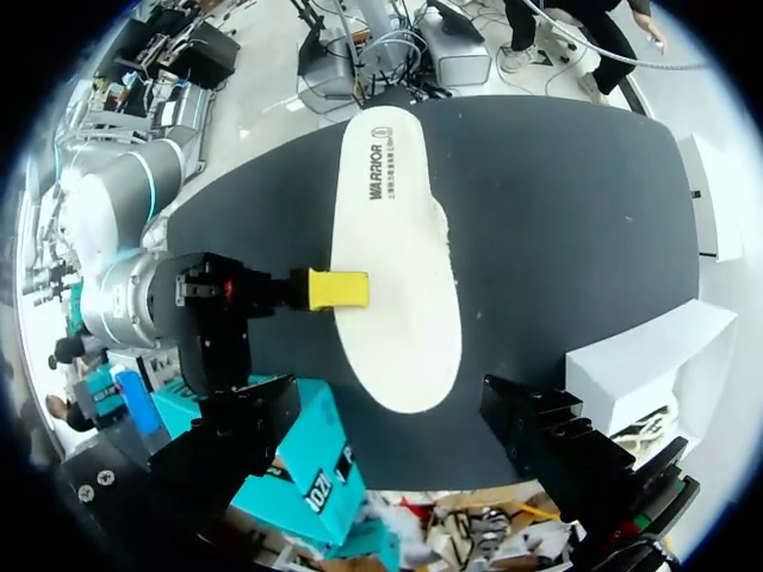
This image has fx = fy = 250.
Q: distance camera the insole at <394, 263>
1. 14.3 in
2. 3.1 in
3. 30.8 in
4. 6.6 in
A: 4
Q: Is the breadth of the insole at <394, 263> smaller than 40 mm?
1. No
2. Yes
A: 1
